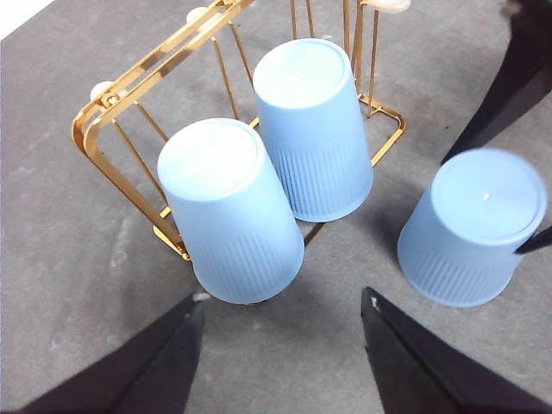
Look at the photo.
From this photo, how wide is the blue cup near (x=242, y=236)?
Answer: Approx. 6.3 cm.
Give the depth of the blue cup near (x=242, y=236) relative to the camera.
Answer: Approx. 21.3 cm.
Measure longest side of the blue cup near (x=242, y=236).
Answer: Approx. 11.6 cm.
